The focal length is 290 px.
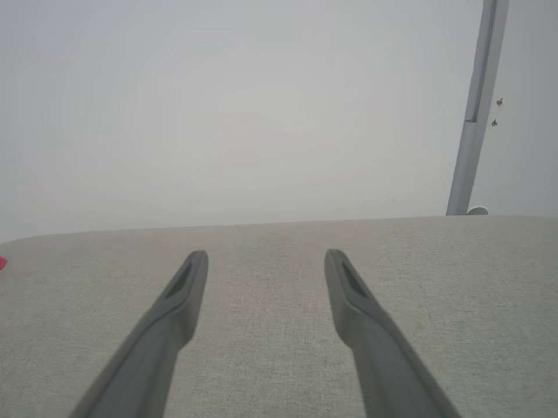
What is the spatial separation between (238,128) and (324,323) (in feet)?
1.31

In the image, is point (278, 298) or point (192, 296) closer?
point (192, 296)

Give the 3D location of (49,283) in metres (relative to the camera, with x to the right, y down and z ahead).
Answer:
(-0.317, 0.103, 0.371)

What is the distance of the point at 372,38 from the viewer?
1.526 ft

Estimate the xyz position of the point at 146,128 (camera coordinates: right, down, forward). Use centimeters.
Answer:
(-26.5, -16.1, 55.5)

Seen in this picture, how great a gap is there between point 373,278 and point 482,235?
0.17 metres

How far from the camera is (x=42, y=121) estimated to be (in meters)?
0.57

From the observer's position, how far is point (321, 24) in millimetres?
461

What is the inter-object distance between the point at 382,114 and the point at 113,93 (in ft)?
1.66

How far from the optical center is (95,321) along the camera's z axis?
0.30 meters

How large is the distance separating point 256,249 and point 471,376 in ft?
0.81

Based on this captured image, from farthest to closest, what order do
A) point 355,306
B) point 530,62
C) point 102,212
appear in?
point 102,212 > point 530,62 > point 355,306

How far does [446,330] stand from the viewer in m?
0.25

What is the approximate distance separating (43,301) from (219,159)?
369 millimetres

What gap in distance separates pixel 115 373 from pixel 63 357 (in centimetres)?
29.1

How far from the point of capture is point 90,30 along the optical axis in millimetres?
479

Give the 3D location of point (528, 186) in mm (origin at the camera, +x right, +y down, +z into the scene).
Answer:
(539, -48, 640)

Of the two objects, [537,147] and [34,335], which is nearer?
[34,335]

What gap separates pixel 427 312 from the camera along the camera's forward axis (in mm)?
269

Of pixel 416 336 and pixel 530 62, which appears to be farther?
pixel 530 62

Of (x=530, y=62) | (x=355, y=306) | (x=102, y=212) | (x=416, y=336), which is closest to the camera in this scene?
(x=355, y=306)

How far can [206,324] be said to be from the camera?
0.28 m

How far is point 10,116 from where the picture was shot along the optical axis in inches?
22.45
